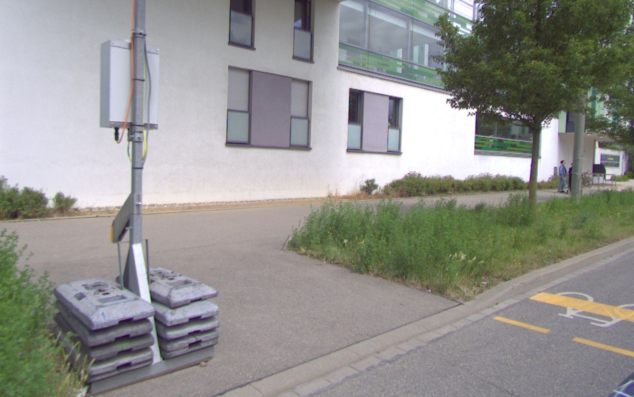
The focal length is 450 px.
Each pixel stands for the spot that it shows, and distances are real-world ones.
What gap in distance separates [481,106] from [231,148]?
6977 mm

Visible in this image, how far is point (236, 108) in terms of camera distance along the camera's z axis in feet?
44.0

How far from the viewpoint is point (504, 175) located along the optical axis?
24833 mm

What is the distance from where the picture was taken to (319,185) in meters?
16.1

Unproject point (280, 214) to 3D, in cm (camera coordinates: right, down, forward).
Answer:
(-91, 37, 1100)

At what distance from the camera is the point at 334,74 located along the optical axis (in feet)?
53.1

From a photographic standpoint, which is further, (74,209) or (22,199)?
(74,209)

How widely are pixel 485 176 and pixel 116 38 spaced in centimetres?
2243

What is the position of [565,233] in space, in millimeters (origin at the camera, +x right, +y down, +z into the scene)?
(4924, 646, 9794)

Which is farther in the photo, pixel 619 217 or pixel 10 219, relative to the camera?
pixel 619 217

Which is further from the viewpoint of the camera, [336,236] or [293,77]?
[293,77]

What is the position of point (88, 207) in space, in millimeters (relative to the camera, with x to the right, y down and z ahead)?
(-5458, 231, 10326)

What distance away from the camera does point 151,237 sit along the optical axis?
7.44 m

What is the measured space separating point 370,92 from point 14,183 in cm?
1278

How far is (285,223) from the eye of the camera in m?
9.75

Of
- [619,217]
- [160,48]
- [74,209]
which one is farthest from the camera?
[619,217]

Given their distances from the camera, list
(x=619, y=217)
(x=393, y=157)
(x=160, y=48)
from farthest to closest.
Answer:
(x=393, y=157) → (x=619, y=217) → (x=160, y=48)

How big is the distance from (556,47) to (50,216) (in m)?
11.0

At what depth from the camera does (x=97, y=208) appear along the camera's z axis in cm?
1036

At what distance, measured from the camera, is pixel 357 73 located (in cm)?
1710

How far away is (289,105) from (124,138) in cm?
578

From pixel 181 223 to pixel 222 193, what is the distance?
14.0ft

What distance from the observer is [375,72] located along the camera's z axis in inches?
714
